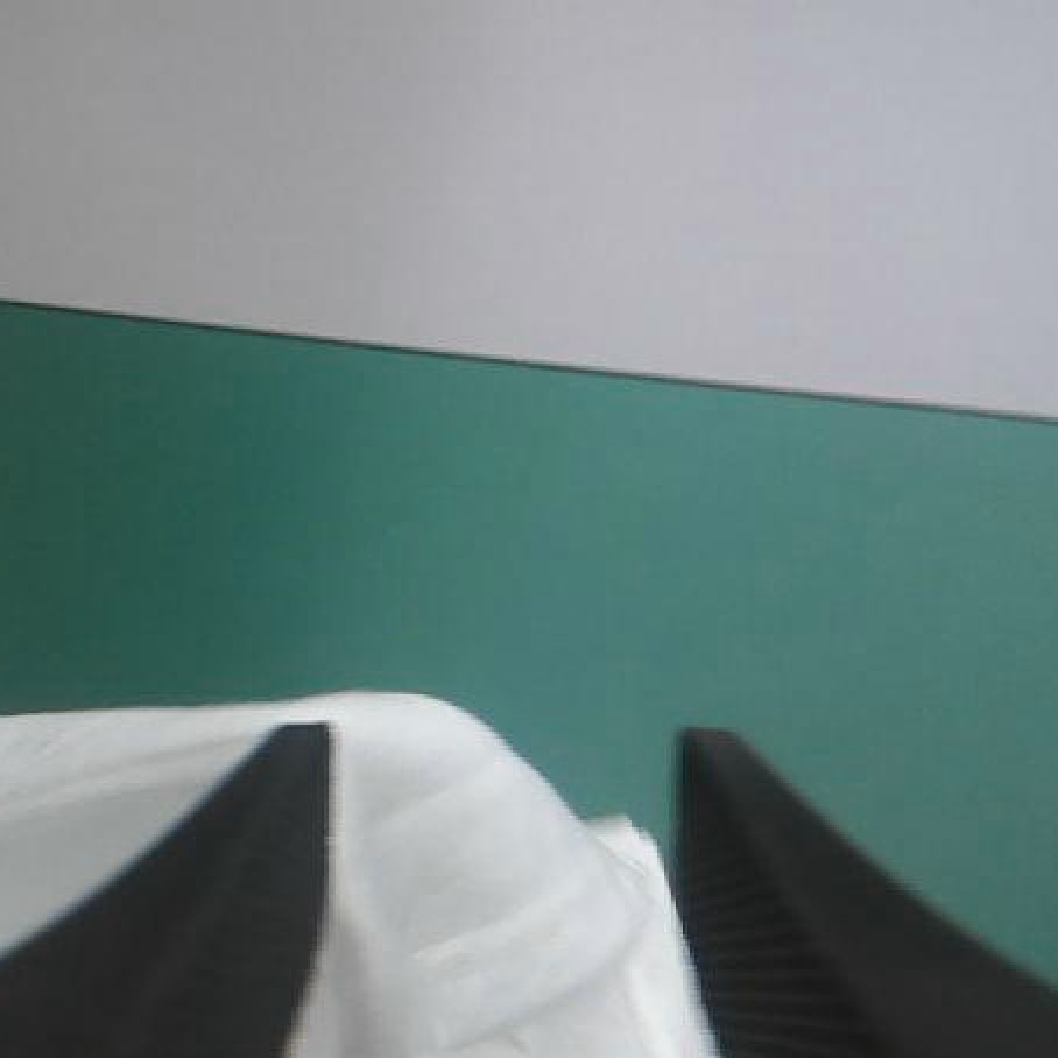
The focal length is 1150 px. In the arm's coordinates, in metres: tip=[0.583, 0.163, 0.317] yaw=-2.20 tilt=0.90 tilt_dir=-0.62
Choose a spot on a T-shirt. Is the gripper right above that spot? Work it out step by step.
T-shirt: at (448, 912)
Spot straight below the gripper: (491, 1032)
Offset right in the image ≈ -0.012 m
Offset up in the image ≈ 0.030 m
Image right, in the arm's axes = (cos(yaw), sin(yaw)) = (cos(-2.20), sin(-2.20)) = (-0.589, -0.808)
Image up, in the arm's axes = (-sin(yaw), cos(yaw)) = (0.808, -0.589)
Move = offset right * image right + offset up * image up = -0.012 * (-0.589, -0.808) + 0.030 * (0.808, -0.589) = (0.031, -0.008) m
Goal = tip + move = (0.583, 0.163) + (0.031, -0.008) = (0.614, 0.155) m
Distance to move = sqrt(0.031^2 + (-0.008)^2) = 0.032 m
Lined up (within 0.02 m)? 0.032 >= 0.02, so no
